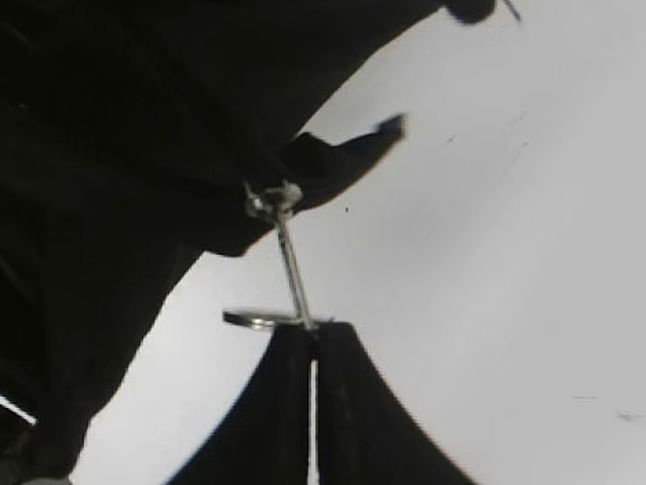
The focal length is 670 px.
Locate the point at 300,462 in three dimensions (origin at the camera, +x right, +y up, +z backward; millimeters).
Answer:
(-3, -27, -84)

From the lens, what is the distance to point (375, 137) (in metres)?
0.30

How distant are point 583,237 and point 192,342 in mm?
187

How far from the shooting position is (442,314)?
12.47 inches

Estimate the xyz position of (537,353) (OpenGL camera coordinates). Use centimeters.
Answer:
(10.3, -5.3, -32.4)

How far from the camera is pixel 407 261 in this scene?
0.31m

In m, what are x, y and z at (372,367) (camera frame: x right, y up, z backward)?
(0.007, -0.019, -0.101)

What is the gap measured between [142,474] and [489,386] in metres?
0.17

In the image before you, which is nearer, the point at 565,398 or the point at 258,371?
the point at 258,371

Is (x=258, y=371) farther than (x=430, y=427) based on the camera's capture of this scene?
No

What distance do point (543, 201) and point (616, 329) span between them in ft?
0.24

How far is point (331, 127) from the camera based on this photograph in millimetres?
293

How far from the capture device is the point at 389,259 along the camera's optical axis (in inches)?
12.17

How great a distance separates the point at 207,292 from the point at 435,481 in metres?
0.24

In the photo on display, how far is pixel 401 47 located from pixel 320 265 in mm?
102

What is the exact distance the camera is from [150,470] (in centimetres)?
32.4

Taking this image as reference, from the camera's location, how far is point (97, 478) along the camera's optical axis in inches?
12.71

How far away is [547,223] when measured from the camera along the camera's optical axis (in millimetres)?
311

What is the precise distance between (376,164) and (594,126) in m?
0.10

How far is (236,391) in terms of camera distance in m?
0.32
